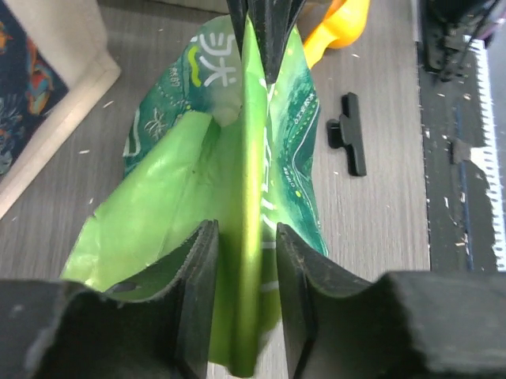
Operator: If the gripper always grabs whichever remaining object is closest to the camera, would it grab the yellow scoop @ (341, 27) earlier than the green pouch @ (220, 145)?
Robot: no
Operator: Switching this landscape shot to portrait by rotating it 90 degrees to the right, is the green pouch @ (220, 145) below or above the yellow scoop @ (341, 27)?
Robot: above
Operator: If someone at the camera is told to take the leftmost of the two, which do they pick, the green pouch @ (220, 145) or the yellow scoop @ (341, 27)?
Robot: the green pouch
Operator: Leaving out the nearer of the yellow scoop @ (341, 27) and the green pouch @ (220, 145) to the camera, is the green pouch @ (220, 145) the one left?
Robot: no
